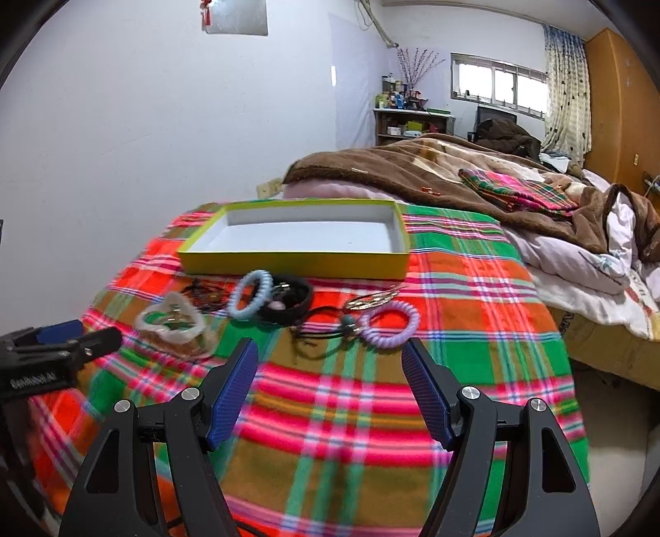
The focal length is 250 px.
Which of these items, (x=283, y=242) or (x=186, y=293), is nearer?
(x=186, y=293)

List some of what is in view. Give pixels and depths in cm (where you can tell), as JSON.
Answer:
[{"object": "clip", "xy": [173, 322], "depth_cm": 19.2}, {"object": "lilac tie", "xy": [389, 324]}]

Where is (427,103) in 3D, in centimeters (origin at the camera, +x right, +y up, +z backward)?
(101.5, 176.6, -200.1)

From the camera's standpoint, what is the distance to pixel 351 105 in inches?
67.09

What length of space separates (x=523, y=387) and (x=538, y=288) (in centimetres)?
40.4

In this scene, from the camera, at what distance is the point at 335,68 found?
4.547 feet

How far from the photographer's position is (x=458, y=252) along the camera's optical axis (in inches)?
11.82

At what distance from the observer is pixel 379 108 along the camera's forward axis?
196.7 cm

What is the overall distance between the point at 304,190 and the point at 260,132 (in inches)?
31.50

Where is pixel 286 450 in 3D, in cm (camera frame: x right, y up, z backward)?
(-2.6, -11.0, -13.3)

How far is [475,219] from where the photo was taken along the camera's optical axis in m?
0.38

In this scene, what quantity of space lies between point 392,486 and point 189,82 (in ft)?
4.17

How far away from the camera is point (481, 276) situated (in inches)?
10.10

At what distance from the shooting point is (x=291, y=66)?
3.589ft

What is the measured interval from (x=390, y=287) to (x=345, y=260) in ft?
0.18

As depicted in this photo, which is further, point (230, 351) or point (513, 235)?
point (513, 235)

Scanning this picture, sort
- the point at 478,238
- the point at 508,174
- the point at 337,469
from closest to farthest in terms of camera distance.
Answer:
1. the point at 337,469
2. the point at 478,238
3. the point at 508,174

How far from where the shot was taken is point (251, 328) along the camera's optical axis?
0.22 meters
